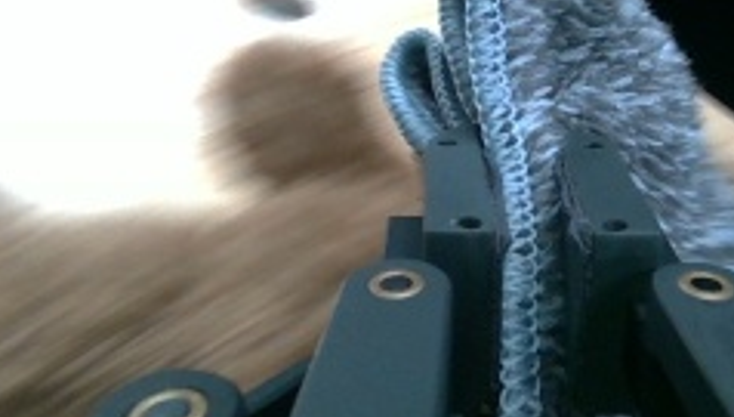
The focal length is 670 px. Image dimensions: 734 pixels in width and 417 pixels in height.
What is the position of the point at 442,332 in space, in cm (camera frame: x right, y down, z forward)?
(0.8, 1.3, 6.9)

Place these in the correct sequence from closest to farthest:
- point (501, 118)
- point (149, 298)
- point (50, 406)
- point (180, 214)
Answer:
point (501, 118), point (50, 406), point (149, 298), point (180, 214)

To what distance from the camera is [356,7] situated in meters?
0.485

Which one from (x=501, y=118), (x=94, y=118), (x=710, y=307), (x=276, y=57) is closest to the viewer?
(x=710, y=307)

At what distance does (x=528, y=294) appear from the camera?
9.2cm

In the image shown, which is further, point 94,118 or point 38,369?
point 94,118

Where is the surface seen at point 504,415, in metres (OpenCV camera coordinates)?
(0.019, 0.028, 0.088)

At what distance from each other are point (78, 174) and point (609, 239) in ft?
0.955

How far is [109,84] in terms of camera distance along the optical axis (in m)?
0.374

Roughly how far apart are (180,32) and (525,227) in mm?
370

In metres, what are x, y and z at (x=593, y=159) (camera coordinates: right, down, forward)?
(0.035, -0.008, 0.098)

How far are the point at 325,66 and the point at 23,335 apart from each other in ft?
0.758

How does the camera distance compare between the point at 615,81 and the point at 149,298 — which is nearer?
the point at 615,81

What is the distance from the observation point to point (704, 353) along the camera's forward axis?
6.1 centimetres

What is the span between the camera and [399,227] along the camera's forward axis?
0.320 ft

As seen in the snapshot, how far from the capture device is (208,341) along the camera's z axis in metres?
0.270

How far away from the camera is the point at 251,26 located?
44.1cm

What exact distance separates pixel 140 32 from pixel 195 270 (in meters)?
0.186

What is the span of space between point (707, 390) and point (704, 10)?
1309mm

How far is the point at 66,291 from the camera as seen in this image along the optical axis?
0.912 ft

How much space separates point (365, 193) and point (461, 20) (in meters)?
0.233

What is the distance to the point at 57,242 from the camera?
0.965ft
